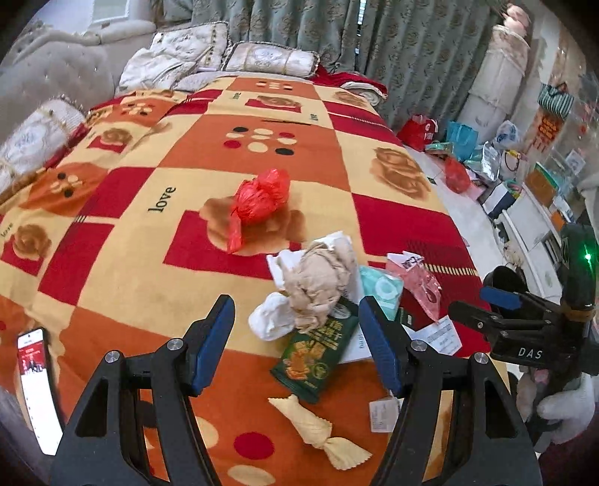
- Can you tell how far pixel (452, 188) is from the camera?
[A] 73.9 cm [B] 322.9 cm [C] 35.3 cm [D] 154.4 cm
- [D]
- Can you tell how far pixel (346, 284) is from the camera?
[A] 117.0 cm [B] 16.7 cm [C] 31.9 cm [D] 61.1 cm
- [B]
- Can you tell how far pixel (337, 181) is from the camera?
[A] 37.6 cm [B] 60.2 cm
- [A]
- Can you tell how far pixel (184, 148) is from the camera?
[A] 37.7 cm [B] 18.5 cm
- [A]
